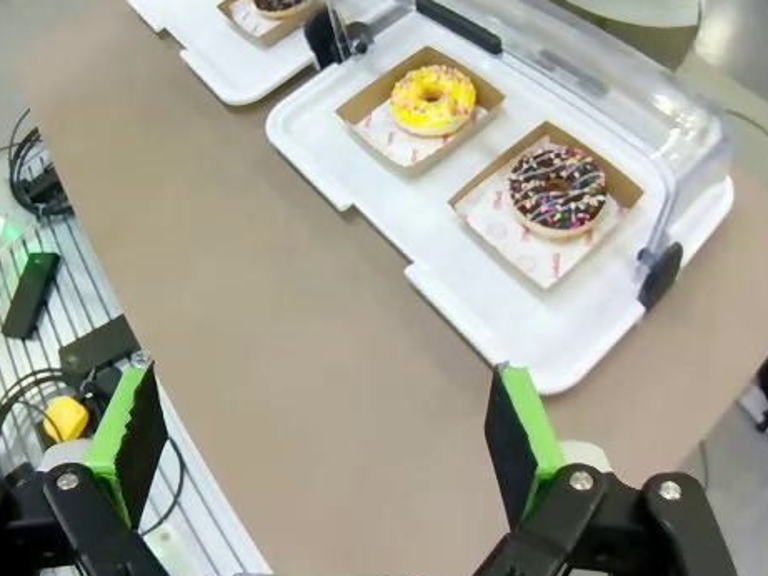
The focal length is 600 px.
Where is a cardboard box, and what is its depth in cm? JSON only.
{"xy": [369, 115], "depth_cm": 67.3}
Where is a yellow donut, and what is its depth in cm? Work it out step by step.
Location: (435, 95)
Opposite edges: (392, 100), (475, 100)
Size in the image = 475 - 392 = 83 px
Actual size ≈ 9.1 cm
Distance = focal length * actual size / size in the image = 600 * 9.1 / 83 = 65.8 cm
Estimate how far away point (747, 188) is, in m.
0.492
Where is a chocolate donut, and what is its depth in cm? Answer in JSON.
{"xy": [557, 187], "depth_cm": 51.9}
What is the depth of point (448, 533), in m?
0.423
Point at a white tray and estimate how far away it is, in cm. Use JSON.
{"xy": [553, 332], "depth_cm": 47.7}
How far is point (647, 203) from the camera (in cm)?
49.3
